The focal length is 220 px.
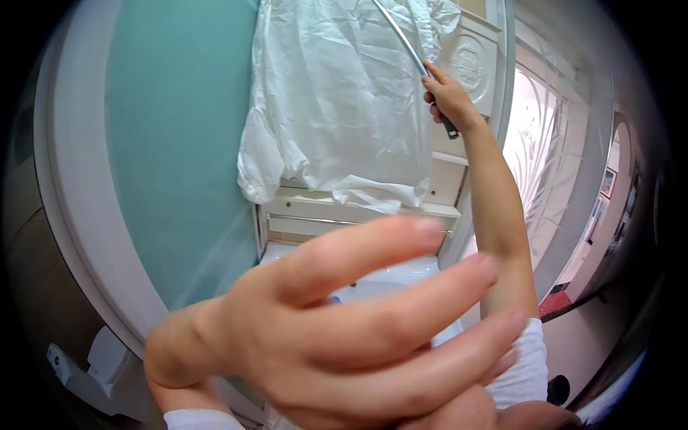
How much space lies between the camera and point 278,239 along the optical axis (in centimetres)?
99.4

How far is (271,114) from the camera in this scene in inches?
23.50

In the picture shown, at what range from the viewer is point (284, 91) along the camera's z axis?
601 millimetres

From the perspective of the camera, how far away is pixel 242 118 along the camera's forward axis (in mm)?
558

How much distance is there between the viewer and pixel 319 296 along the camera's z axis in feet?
0.20

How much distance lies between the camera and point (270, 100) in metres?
0.57

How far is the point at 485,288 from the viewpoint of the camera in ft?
0.20

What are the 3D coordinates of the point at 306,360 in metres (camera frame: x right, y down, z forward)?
(-0.009, 0.043, 0.054)

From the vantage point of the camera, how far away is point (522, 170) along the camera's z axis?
51.1 cm

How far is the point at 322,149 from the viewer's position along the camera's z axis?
26.89 inches
